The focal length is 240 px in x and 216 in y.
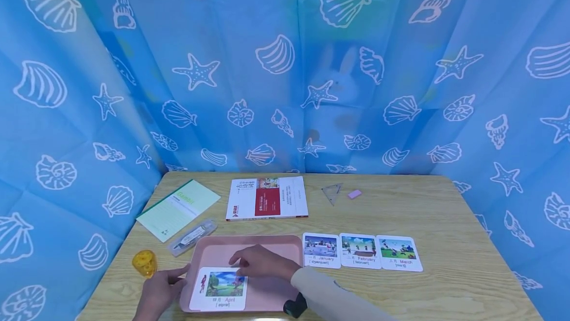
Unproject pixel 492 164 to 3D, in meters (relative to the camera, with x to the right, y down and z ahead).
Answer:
(0.605, 0.014, 0.694)

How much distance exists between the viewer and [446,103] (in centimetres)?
65.2

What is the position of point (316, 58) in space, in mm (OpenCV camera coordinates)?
(71, -259, 558)

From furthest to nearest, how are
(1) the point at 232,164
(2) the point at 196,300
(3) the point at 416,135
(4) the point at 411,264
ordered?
(1) the point at 232,164
(3) the point at 416,135
(4) the point at 411,264
(2) the point at 196,300

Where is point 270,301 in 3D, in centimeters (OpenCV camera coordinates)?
(-3.2, 34.9, 53.3)

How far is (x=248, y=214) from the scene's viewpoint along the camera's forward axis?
70.8cm

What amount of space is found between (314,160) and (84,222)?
642mm

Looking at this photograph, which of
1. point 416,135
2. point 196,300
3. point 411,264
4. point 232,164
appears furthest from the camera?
point 232,164

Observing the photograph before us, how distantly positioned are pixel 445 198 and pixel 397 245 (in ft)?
0.89

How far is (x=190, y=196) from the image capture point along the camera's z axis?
30.17 inches

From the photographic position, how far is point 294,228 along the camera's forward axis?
2.227 ft

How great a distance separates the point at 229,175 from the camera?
2.762ft

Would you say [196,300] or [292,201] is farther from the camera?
[292,201]

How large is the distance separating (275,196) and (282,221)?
0.09 meters

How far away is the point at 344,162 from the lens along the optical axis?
2.668 ft

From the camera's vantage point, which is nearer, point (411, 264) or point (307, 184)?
point (411, 264)

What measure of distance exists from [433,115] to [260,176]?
0.56m

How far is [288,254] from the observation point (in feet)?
2.02

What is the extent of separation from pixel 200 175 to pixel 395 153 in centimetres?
65.6

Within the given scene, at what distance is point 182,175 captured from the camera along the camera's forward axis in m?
0.84

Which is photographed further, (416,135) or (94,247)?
(416,135)

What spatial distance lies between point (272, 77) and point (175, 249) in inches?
21.33

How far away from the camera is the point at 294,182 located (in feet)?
2.62
